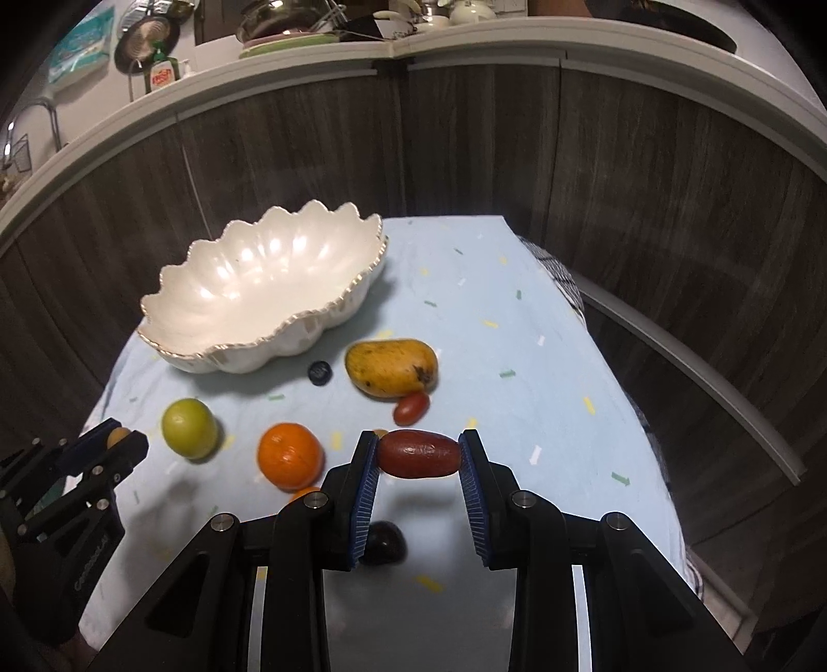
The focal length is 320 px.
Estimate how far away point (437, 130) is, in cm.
49.3
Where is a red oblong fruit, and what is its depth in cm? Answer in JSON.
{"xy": [409, 453], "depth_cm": 10.8}
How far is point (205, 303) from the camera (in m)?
0.329
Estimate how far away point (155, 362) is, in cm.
27.7
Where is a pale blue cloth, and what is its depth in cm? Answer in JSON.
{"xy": [523, 371], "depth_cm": 24.9}
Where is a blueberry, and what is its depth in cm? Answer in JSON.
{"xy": [386, 547], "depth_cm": 14.7}
